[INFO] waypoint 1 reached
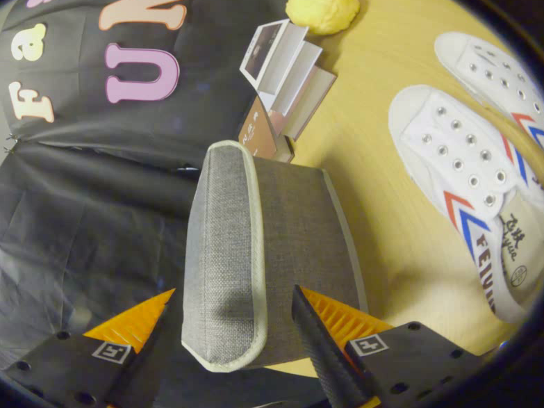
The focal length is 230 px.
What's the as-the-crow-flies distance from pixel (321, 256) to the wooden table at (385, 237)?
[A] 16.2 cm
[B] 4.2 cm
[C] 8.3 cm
C

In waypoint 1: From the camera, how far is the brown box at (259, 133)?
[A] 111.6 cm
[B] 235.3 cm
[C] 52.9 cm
C

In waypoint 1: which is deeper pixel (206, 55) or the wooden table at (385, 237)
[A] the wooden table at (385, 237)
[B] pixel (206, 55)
B

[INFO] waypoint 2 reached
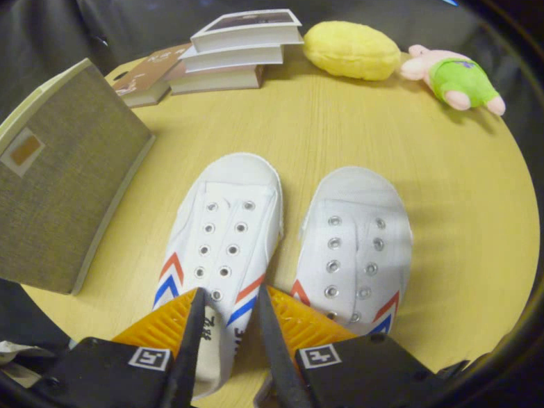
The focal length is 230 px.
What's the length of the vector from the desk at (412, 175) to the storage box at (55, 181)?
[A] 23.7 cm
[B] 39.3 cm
B

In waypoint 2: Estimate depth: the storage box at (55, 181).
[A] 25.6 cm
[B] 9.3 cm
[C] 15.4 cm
C

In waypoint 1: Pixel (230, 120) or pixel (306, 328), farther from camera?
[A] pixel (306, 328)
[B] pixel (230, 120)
B

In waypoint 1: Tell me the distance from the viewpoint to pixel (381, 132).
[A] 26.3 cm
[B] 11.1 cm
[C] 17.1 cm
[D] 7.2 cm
A

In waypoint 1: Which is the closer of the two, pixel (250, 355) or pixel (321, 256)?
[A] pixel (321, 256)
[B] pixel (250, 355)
B

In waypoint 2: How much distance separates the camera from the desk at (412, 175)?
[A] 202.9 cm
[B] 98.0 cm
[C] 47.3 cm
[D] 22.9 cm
D

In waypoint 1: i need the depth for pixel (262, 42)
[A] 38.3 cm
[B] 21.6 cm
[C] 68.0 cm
A

